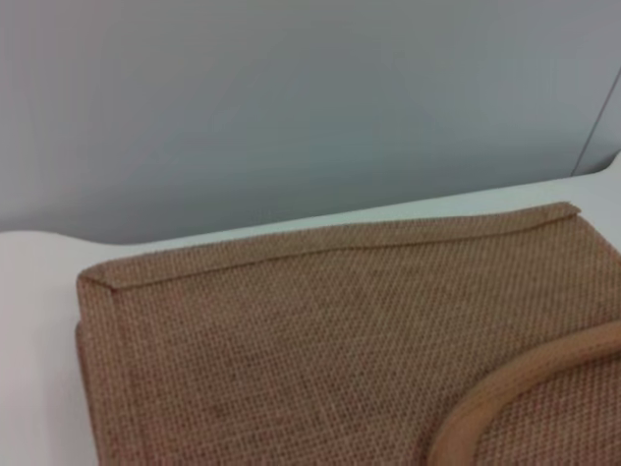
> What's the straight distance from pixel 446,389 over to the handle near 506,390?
The distance is about 2.5 centimeters.
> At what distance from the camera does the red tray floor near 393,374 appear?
I'd need a view that shows the red tray floor, and this one doesn't.
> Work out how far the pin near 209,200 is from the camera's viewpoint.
There isn't a pin in this view.
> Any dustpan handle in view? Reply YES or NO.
NO
